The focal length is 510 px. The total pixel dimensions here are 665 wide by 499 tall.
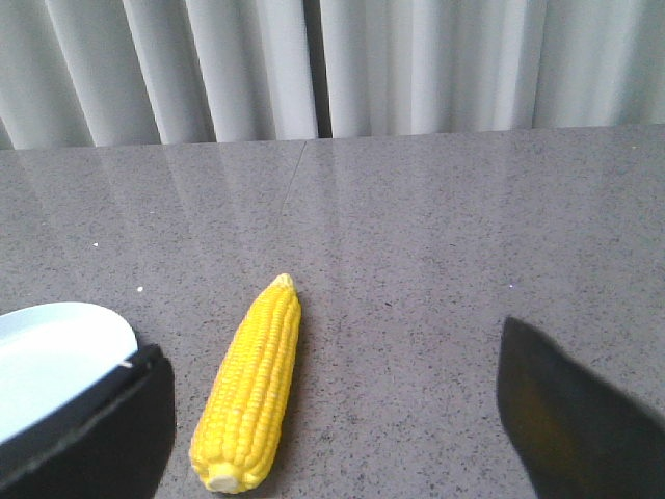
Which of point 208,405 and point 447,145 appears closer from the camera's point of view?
point 208,405

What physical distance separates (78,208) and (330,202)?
0.310 m

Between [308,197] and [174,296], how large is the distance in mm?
205

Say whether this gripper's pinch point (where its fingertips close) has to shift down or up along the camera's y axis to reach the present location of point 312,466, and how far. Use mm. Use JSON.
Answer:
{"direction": "down", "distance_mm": 109}

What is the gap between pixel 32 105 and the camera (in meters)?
0.780

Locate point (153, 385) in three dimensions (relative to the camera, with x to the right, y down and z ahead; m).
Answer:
(-0.035, 0.030, 0.103)

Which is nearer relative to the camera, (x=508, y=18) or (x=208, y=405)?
(x=208, y=405)

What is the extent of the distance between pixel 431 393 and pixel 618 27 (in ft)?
1.759

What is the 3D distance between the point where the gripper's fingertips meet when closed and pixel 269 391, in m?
0.213

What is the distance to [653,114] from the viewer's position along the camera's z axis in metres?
0.690

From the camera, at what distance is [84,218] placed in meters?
0.604

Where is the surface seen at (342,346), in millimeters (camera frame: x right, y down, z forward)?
(10, 85, 399)

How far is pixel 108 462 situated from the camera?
8.6 cm

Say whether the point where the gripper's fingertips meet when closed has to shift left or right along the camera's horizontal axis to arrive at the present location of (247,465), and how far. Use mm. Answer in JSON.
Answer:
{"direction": "left", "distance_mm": 48}

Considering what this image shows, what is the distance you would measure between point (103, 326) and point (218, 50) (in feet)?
1.429

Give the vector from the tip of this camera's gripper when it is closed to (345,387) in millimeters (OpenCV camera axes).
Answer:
(9, 75, 249)

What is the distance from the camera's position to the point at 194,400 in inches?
14.49

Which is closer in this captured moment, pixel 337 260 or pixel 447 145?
pixel 337 260

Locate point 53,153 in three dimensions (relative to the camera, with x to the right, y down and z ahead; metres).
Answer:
(-0.418, -0.127, 0.783)

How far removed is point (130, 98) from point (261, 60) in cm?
21.0

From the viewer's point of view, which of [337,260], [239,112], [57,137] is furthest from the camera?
[57,137]

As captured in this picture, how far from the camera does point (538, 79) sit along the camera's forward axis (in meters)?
0.691

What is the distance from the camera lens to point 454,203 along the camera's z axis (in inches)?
22.07

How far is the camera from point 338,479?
0.309 meters

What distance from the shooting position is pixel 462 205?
21.84 inches

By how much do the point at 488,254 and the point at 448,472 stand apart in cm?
22.6

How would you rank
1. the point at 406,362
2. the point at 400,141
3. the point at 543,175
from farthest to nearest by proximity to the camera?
the point at 400,141
the point at 543,175
the point at 406,362
